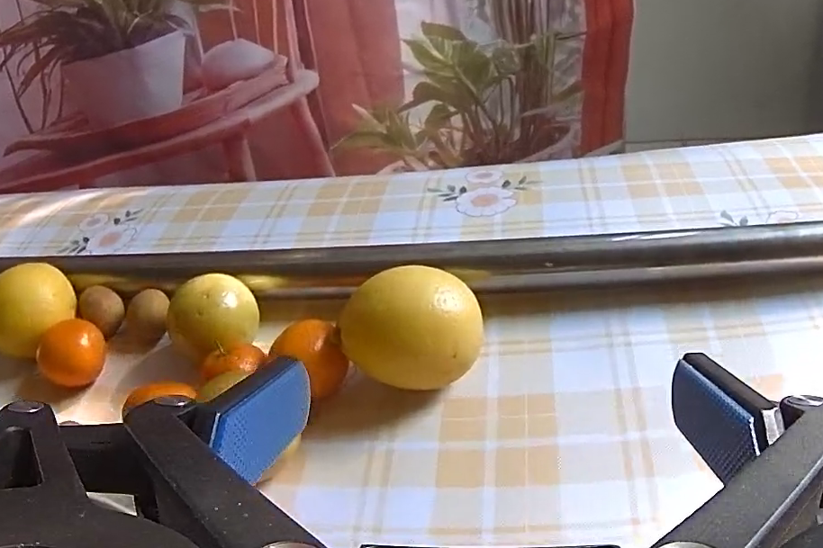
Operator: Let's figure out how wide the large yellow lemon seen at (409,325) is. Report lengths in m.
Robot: 0.061 metres.
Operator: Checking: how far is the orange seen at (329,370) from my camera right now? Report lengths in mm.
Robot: 280 millimetres.
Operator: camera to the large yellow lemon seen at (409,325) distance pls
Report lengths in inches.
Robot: 10.7 inches.
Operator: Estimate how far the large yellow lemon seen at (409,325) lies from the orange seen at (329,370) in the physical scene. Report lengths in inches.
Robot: 1.7 inches.
